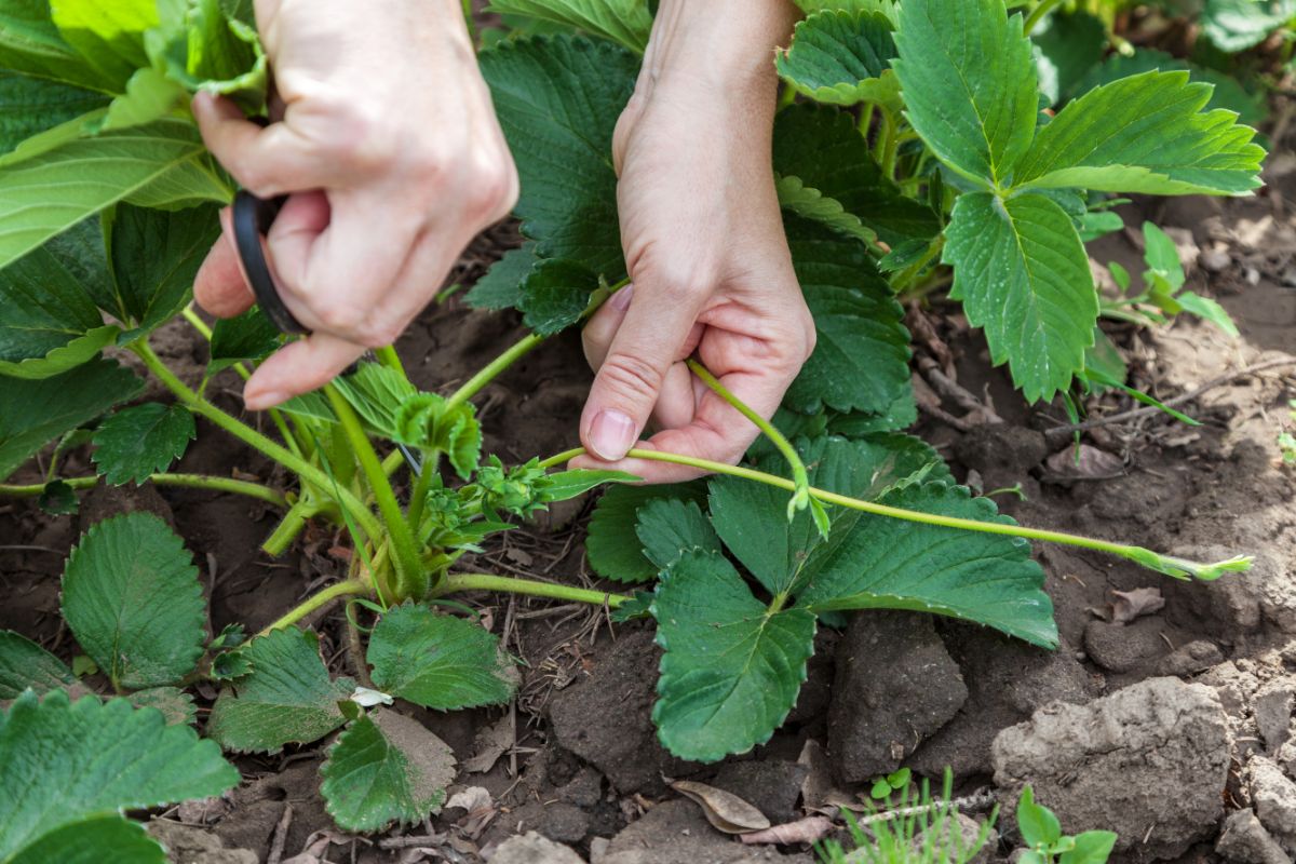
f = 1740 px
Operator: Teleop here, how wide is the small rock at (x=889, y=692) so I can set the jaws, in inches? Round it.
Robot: Approx. 2 in.
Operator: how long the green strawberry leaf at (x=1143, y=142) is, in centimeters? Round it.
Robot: Approx. 9 cm.
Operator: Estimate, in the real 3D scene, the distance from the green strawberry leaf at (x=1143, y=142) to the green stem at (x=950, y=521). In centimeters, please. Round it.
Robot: Approx. 18 cm.
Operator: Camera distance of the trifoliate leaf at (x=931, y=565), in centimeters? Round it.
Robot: Approx. 71 cm.
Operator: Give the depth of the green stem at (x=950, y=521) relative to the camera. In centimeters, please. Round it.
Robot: Approx. 71 cm.
